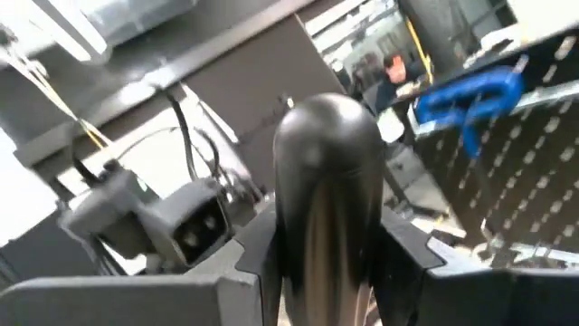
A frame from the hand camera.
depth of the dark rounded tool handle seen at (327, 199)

0.07 meters

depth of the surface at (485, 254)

0.34 meters

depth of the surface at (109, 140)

2.91 meters

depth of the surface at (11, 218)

2.43 meters

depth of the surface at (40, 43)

2.75 meters

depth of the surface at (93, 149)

2.89 meters

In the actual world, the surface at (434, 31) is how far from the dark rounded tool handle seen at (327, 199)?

1.96 meters

